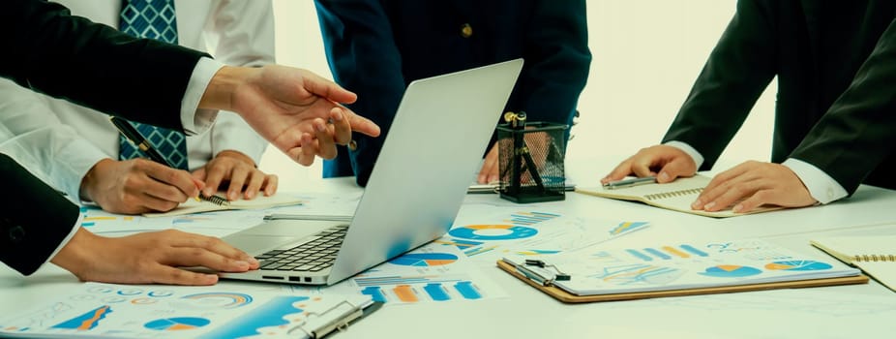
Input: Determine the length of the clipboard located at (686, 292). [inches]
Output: approx. 11.5 in
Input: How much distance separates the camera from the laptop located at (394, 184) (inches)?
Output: approx. 43.1 in
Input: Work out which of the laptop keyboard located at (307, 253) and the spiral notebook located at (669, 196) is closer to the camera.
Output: the laptop keyboard
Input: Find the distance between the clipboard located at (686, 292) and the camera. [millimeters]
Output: approx. 1047 mm
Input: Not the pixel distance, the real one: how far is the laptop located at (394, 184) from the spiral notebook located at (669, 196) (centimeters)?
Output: approx. 47.1 cm
